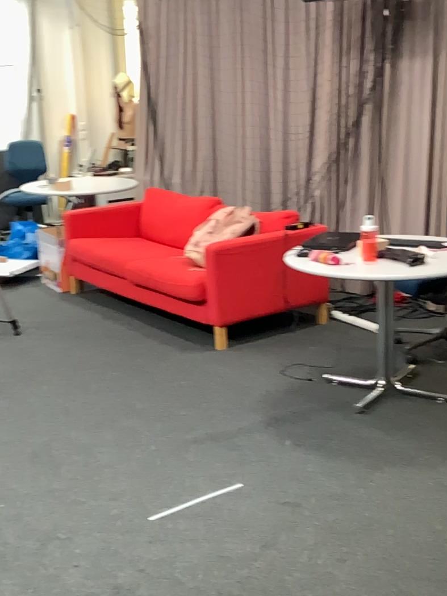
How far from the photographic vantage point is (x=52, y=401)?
4640mm

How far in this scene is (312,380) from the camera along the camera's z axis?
4.81 meters

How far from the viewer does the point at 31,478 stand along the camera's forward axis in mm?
3748

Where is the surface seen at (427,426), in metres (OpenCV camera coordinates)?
(0.93, 0.59, 4.13)

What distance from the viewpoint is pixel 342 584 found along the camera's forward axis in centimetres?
290

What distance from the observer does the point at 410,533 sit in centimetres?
320

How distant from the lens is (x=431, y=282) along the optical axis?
417 cm

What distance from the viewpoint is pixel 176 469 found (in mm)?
3795

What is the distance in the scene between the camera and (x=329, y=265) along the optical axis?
4268 millimetres

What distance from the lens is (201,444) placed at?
4.05 metres

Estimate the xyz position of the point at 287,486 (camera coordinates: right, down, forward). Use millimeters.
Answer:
(253, 749, 3601)
